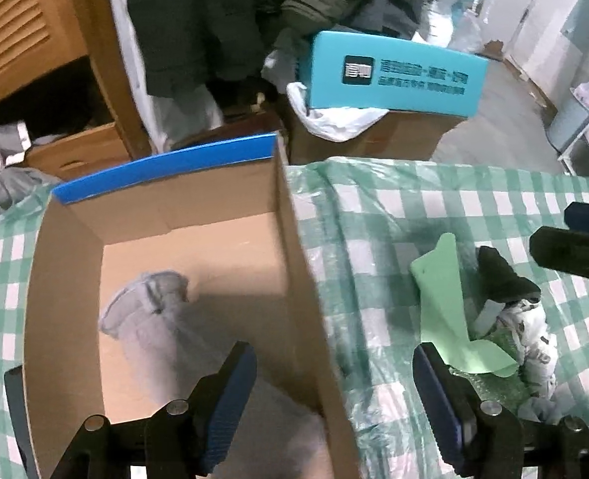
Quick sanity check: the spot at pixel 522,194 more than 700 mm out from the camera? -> no
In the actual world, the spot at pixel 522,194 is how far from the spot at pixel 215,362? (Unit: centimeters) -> approx 44.4 cm
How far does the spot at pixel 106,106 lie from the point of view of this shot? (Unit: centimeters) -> Maybe 59.2 cm.
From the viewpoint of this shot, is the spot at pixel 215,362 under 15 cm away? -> no
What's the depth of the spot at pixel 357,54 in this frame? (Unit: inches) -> Maybe 16.3 in.
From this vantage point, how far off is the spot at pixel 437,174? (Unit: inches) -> I'd estimate 13.6 in.
